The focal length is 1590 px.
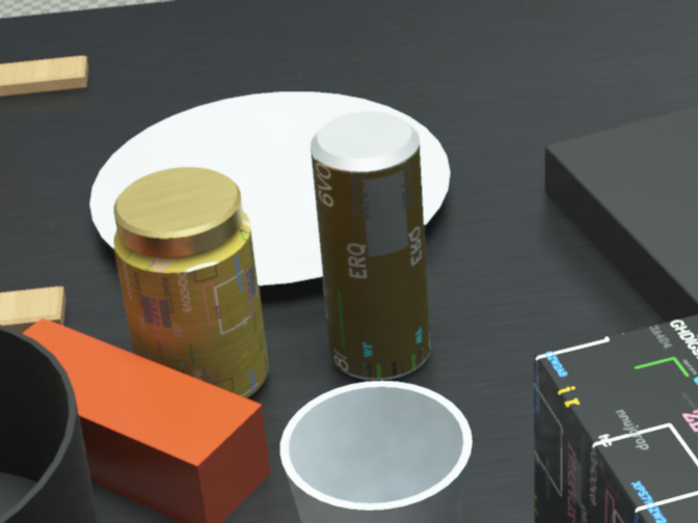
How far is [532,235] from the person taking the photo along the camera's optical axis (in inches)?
36.18

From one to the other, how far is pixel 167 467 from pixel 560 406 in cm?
22.9

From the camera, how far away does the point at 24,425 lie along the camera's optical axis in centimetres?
74.9

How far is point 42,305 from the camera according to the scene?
2.870 ft

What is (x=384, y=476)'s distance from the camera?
2.302ft

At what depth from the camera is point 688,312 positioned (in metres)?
0.814

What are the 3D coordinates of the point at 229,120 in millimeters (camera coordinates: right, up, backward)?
(-78, 91, -1028)

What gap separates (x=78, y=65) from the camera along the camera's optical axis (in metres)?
1.107

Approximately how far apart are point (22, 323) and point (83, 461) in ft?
0.674

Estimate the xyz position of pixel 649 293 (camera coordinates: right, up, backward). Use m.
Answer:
(0.161, -0.017, -0.852)

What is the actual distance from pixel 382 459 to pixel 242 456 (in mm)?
78

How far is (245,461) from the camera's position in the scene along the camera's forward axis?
74.5cm

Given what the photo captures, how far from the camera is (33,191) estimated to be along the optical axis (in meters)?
0.997

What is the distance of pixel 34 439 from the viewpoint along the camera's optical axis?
750 mm

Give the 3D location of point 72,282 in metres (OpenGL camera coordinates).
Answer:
(-0.159, -0.012, -0.912)

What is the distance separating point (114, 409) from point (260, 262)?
177 mm
